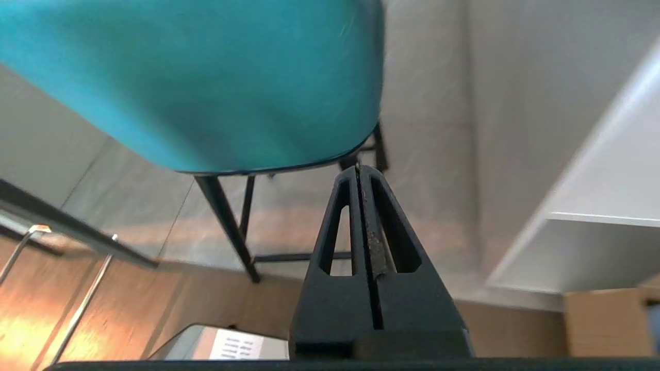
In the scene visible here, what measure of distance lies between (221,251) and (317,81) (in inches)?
34.08

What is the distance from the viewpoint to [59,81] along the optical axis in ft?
1.008

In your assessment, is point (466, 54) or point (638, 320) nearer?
point (638, 320)

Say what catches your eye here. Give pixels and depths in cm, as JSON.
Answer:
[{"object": "teal seat", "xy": [206, 78], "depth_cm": 29.3}, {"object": "cardboard box", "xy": [603, 319], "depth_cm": 62.0}]

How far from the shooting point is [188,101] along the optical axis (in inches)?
12.86

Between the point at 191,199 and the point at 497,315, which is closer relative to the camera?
the point at 497,315

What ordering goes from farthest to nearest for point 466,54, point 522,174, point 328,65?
point 466,54, point 522,174, point 328,65

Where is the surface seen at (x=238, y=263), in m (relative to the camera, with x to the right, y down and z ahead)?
(-0.286, 0.233, 1.023)

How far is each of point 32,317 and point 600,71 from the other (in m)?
1.505

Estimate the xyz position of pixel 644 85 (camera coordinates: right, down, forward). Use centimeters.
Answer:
(25.2, -8.2, 26.3)

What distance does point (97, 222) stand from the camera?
1199 mm

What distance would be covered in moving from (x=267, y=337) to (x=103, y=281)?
73.1 centimetres

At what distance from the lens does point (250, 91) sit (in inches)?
12.32

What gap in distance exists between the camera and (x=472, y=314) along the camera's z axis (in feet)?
2.733

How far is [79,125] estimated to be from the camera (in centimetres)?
131.1

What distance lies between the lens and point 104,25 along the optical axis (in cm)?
24.1

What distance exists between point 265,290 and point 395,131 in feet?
2.294

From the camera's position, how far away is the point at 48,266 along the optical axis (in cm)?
113.3
